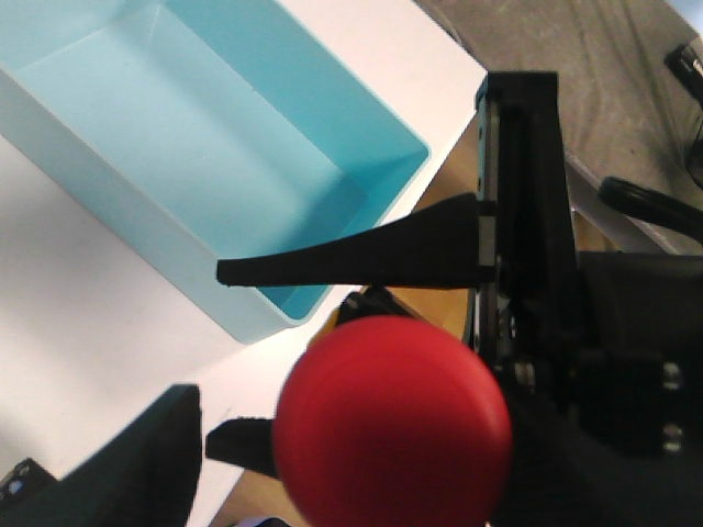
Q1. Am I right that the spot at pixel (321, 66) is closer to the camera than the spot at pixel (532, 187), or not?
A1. No.

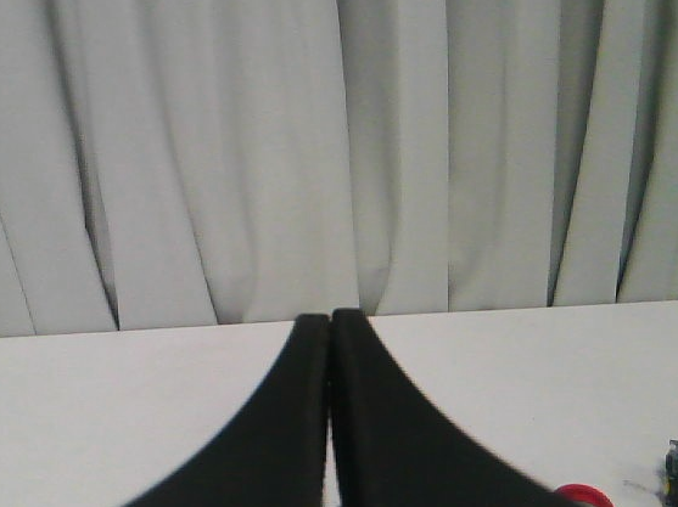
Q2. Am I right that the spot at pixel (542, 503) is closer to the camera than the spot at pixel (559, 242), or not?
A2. Yes.

